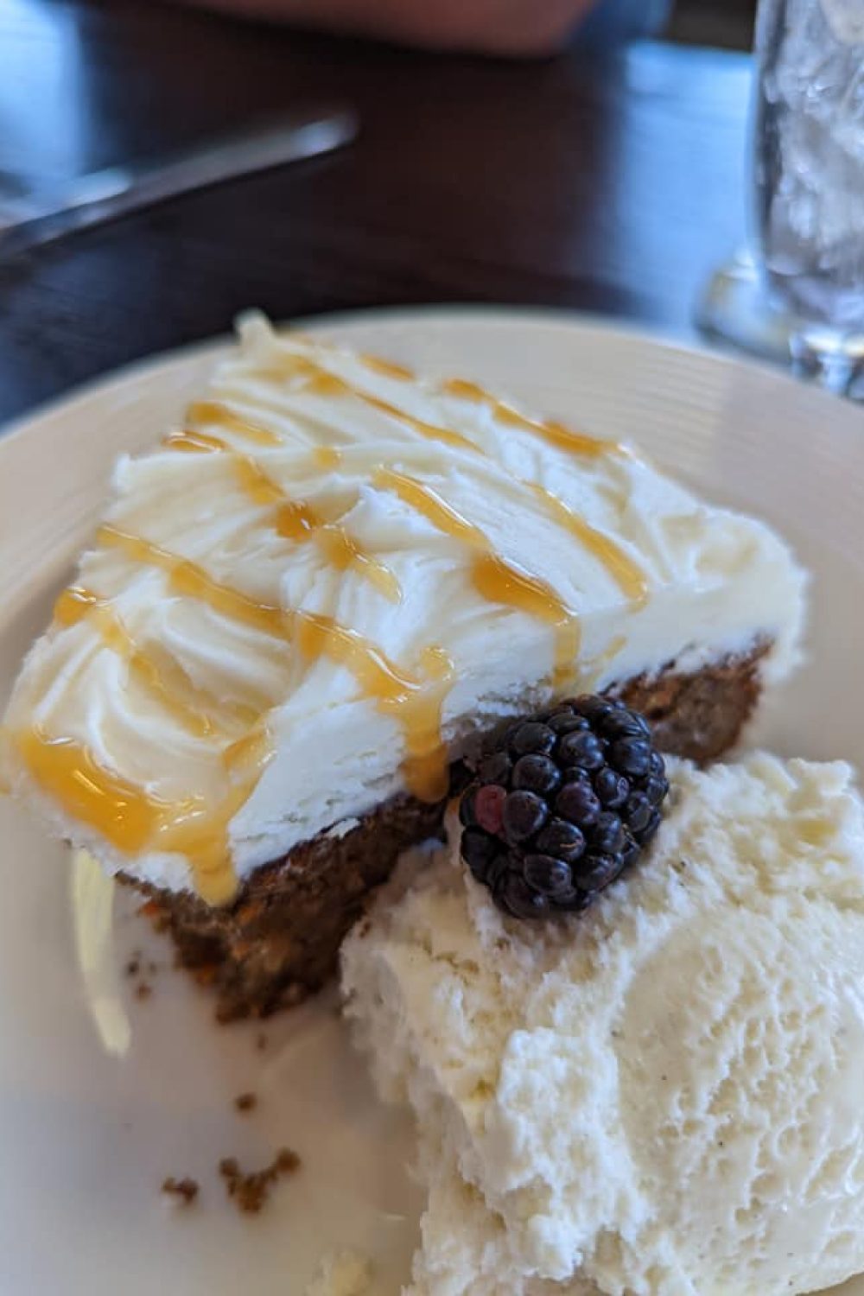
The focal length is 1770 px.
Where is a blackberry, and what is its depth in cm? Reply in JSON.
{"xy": [562, 805], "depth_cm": 17.9}
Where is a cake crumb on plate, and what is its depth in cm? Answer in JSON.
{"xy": [256, 1179], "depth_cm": 19.1}
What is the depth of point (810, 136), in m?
0.247
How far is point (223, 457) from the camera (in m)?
0.212
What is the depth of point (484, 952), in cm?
18.9
